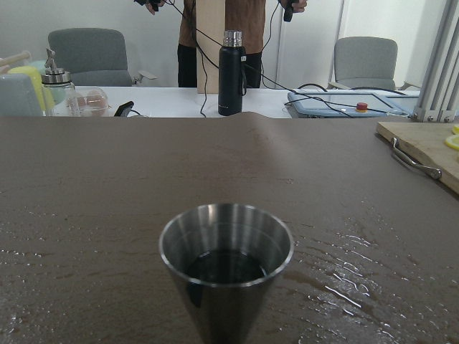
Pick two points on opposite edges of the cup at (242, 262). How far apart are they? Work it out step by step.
True size ≈ 4.3 cm
Edges: (180, 293), (291, 239)
Size in the image = √((291 - 180)² + (293 - 239)²) = 123 px
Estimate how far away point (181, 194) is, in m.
0.37
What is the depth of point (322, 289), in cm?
25.3
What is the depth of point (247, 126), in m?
0.56
